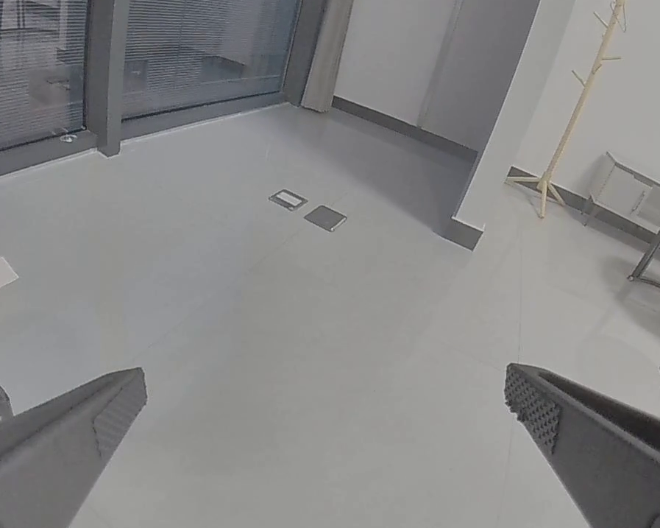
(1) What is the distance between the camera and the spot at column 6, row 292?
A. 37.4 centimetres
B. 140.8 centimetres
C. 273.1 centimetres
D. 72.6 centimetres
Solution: D.
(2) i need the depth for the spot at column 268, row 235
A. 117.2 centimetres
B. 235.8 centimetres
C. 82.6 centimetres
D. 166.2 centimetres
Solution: A.
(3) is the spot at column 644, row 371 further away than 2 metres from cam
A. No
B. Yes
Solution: A.
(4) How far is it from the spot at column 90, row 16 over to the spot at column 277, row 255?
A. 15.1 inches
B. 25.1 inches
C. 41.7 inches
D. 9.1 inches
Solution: C.
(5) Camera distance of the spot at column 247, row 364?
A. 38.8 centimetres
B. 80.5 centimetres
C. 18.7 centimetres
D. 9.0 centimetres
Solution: B.
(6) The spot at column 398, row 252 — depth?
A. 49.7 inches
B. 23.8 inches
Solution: A.
